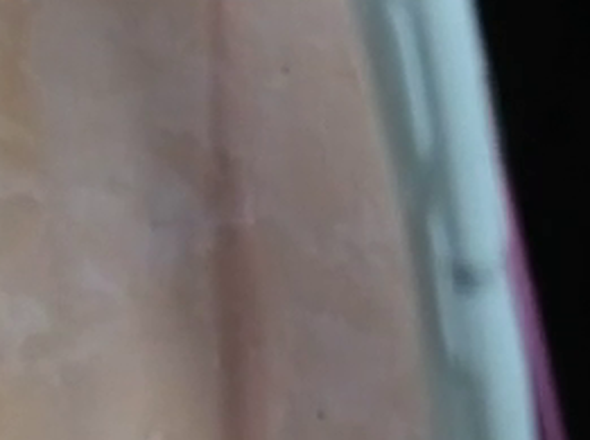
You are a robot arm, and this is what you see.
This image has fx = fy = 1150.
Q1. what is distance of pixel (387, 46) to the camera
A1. 8 cm

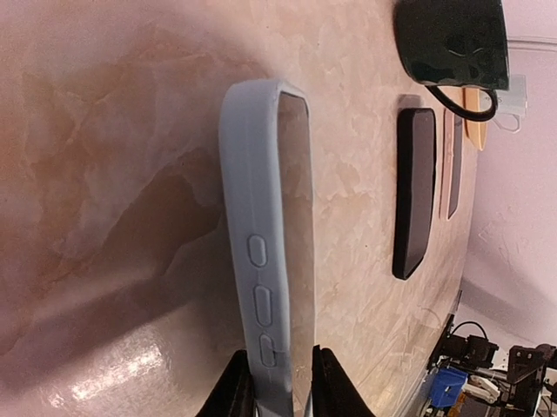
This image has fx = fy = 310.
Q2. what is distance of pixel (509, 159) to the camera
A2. 65 cm

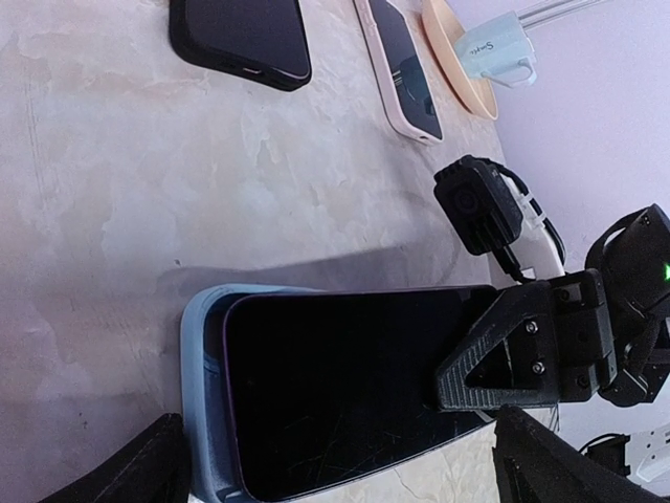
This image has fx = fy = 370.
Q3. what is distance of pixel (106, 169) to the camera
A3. 10 cm

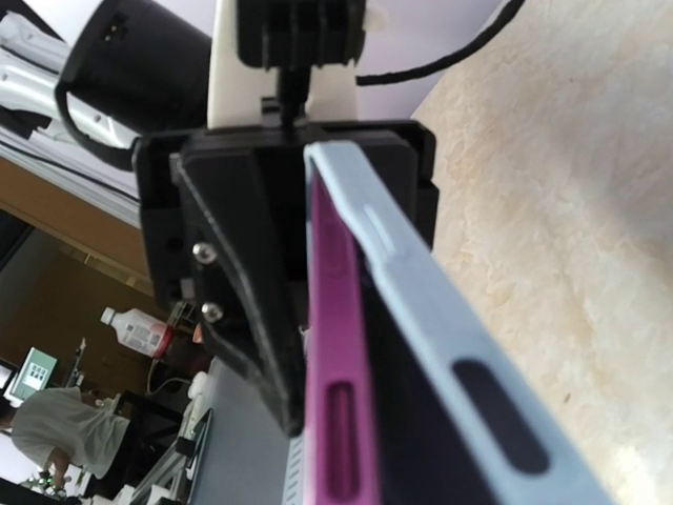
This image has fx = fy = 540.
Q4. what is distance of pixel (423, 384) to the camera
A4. 7 cm

